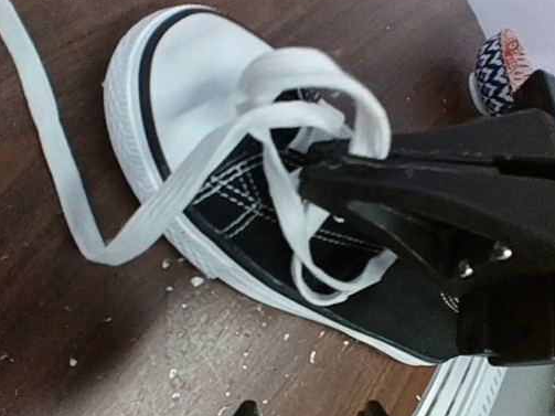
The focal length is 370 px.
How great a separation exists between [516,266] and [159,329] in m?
0.13

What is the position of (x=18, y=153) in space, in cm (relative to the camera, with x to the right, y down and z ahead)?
(-9.7, -2.1, 11.5)

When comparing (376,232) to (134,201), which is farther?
(134,201)

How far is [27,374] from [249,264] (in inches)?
3.80

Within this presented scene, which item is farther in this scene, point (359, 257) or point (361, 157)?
point (359, 257)

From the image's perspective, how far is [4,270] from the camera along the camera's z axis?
10.8 centimetres

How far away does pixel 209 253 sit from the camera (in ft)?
0.44

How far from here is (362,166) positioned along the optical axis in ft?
0.33

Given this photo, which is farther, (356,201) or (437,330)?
(437,330)

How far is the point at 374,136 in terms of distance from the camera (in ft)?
0.32

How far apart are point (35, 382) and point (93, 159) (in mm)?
87

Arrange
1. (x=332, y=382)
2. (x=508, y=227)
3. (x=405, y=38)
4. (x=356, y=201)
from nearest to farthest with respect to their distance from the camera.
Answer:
1. (x=508, y=227)
2. (x=356, y=201)
3. (x=332, y=382)
4. (x=405, y=38)

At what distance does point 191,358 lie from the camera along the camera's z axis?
0.14 metres

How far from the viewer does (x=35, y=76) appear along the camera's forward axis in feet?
0.39

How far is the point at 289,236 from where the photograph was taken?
0.419ft

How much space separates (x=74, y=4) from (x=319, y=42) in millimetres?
141

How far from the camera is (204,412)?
0.14 metres

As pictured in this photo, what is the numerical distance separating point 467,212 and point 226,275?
9.1 cm

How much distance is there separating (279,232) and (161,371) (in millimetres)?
75

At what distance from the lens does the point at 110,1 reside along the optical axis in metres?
0.14

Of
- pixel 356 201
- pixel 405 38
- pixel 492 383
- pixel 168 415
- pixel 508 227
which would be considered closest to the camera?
pixel 508 227

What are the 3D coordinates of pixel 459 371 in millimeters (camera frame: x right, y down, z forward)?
(153, 138, 267)

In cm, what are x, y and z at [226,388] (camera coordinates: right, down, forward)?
(-2.4, 8.0, 15.2)
